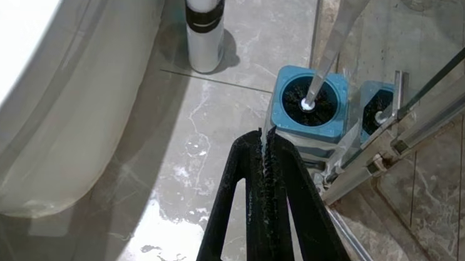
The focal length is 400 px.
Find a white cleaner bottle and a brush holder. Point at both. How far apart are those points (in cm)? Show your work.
White cleaner bottle: at (204, 15), depth ≈ 60.1 cm
Brush holder: at (311, 103), depth ≈ 55.6 cm
Offset across the image ≈ 20.5 cm
Depth offset = 60.1 − 55.6 = 4.5 cm
Distance = √(offset across the image² + depth offset²) = √(20.5² + 4.5²) = 21.0 cm
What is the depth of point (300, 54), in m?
0.783
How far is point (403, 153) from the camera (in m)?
0.374
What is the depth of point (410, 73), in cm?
36.5
